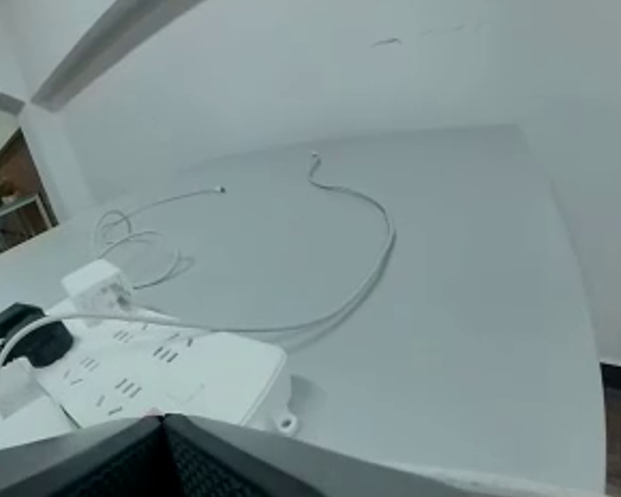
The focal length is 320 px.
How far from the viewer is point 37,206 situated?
3.086 m

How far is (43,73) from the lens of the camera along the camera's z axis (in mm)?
1459

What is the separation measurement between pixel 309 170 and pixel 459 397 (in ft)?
1.829

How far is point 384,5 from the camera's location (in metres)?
0.839

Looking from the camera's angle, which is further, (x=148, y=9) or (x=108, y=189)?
(x=108, y=189)

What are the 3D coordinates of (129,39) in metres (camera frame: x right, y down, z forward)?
(-0.798, -1.074, 1.269)

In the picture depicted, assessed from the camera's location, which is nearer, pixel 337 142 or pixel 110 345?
pixel 110 345

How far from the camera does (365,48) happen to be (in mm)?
922

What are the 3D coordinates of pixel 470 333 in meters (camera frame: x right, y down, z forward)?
(0.103, 0.051, 0.211)

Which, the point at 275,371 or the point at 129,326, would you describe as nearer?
the point at 275,371

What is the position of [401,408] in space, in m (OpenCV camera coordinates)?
(0.052, 0.081, 0.169)

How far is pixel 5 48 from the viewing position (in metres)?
1.508

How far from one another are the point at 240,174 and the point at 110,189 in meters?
1.746

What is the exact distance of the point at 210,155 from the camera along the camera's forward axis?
1.388m

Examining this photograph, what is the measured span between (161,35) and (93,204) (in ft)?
5.561

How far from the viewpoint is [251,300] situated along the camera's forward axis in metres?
0.276

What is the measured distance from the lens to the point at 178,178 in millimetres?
929

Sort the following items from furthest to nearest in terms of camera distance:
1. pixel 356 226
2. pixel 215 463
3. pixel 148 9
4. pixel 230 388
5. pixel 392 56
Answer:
pixel 148 9 > pixel 392 56 > pixel 356 226 > pixel 230 388 > pixel 215 463

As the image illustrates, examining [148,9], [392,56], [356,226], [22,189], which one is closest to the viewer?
[356,226]

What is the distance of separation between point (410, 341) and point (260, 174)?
0.589m

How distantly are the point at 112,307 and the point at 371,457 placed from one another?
19.6 cm

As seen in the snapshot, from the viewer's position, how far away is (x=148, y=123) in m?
1.481

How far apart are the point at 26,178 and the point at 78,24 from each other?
2976mm
